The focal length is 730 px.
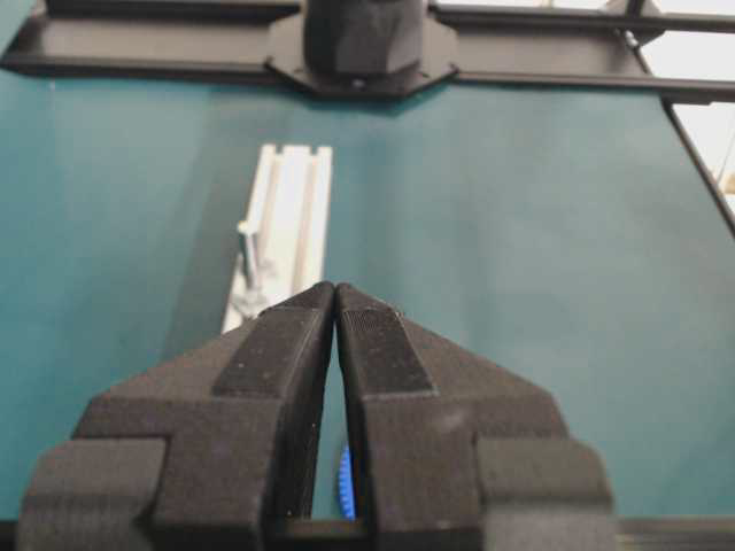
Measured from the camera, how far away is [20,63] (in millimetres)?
739

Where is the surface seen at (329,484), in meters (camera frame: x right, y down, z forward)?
(-0.014, 0.119, 0.405)

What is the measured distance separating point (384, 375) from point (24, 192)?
563 mm

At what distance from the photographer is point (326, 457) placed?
419 mm

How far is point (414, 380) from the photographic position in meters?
0.103

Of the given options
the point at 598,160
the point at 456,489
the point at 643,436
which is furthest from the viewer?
the point at 598,160

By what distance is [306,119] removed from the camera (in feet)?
2.328

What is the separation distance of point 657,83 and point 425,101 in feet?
0.807

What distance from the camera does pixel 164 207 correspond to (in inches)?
23.02

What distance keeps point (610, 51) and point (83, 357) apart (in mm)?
666

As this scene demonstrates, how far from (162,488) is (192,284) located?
1.449 feet

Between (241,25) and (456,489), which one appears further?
(241,25)

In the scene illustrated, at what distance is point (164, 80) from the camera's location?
74.8 cm

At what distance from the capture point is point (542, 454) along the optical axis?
85 mm

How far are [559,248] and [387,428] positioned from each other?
511 millimetres

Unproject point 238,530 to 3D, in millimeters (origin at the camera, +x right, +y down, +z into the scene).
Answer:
(-13, 30, 83)

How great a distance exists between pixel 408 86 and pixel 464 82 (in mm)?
82

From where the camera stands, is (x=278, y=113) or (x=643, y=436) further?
(x=278, y=113)

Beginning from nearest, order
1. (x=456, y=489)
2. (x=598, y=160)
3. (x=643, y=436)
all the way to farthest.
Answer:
(x=456, y=489), (x=643, y=436), (x=598, y=160)

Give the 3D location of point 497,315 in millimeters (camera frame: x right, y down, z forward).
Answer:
(101, 31, 512)

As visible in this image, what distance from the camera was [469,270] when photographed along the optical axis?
1.792 ft

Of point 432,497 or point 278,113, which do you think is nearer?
point 432,497

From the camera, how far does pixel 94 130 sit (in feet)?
2.209
